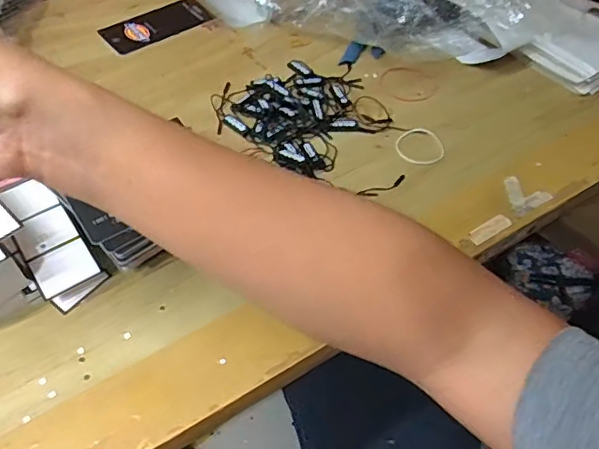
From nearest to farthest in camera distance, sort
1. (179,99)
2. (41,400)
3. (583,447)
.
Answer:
(583,447)
(41,400)
(179,99)

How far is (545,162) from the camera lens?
44.2cm

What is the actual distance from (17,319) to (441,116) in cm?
35.5

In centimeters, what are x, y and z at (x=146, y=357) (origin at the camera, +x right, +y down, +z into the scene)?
(-9.1, 7.9, 32.1)

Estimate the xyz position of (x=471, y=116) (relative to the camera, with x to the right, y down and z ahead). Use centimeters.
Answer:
(15.1, -9.4, 46.3)

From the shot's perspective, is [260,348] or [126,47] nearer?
[260,348]

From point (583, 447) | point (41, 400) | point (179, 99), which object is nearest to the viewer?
point (583, 447)

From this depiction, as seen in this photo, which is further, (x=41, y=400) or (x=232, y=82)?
(x=232, y=82)

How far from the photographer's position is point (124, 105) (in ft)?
0.707

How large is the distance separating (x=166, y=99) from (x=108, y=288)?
19.0 cm

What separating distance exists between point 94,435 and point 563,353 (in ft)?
0.798

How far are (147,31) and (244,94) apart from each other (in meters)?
0.140

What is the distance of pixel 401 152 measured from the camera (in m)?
0.438

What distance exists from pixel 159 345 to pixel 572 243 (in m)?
0.777

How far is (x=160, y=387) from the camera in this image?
12.28 inches

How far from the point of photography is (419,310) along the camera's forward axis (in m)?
0.232

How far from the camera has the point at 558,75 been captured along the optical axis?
497 mm

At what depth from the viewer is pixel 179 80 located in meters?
0.481

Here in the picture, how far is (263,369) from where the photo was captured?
12.65 inches

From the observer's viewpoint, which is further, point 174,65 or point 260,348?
point 174,65

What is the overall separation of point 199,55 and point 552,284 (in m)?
0.716

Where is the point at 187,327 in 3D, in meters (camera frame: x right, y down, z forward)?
(-0.070, 0.064, 0.336)

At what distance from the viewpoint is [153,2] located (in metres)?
0.555
